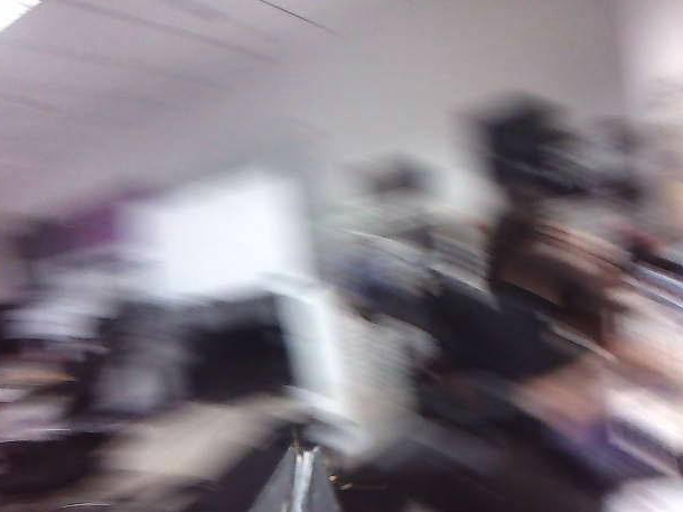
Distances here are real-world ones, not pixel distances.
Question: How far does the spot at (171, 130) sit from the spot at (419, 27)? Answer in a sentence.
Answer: The distance is about 6.9 ft.

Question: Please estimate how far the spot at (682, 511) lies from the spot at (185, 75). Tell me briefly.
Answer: approx 12.7 ft

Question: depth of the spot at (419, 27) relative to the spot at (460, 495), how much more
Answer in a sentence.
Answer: My estimate is 10.4 ft.

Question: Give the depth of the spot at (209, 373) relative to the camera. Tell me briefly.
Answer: 7.6 ft.

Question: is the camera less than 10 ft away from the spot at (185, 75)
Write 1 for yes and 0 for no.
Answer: 0

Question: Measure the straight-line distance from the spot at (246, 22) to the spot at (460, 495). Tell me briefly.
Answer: approx 11.8 ft

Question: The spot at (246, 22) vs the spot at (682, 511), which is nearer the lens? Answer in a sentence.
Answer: It's the spot at (682, 511).

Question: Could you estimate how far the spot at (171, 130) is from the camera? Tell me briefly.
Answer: 13.6 ft.

